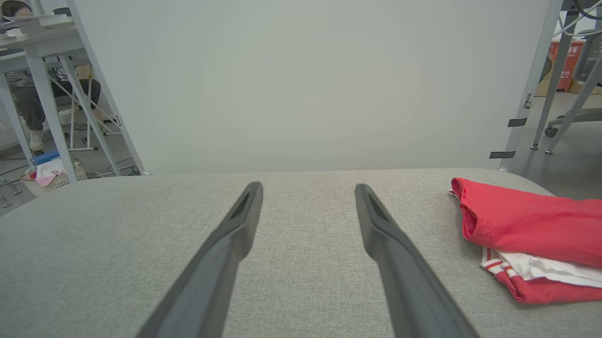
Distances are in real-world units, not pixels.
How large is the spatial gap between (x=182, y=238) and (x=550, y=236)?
434 mm

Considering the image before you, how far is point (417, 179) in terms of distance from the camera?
420mm

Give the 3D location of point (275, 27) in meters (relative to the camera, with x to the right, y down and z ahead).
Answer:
(-0.060, -0.350, 0.565)

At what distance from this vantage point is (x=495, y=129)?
603 millimetres

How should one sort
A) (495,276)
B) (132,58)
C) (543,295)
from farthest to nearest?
(132,58)
(495,276)
(543,295)

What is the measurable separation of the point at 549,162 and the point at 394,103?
1254 mm

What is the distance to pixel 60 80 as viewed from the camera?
2.017 m

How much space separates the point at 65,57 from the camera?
1160mm

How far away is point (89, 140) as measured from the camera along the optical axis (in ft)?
6.883

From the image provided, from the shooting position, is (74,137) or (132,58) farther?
(74,137)

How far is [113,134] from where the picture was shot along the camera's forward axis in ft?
8.147

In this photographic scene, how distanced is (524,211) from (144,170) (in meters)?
1.039

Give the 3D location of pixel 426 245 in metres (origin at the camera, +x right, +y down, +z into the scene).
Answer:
(0.150, 0.091, 0.270)

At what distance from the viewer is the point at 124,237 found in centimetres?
33.1

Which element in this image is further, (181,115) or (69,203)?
(181,115)

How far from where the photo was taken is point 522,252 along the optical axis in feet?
0.740

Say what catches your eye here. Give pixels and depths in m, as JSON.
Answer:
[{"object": "garment", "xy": [531, 230], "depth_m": 0.240}]

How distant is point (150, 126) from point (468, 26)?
36.87 inches
